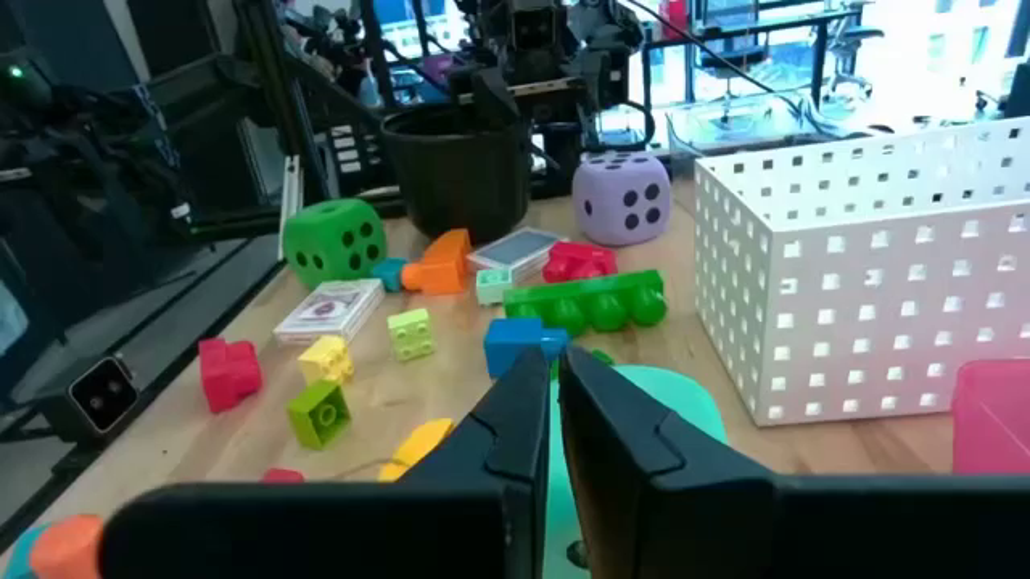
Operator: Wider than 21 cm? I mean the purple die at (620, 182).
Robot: no
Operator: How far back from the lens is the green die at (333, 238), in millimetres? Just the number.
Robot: 523
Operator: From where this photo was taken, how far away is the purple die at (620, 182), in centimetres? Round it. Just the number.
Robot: 52
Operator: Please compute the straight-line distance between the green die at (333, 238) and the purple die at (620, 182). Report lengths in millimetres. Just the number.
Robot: 291
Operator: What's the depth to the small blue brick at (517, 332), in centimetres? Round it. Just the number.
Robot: 37
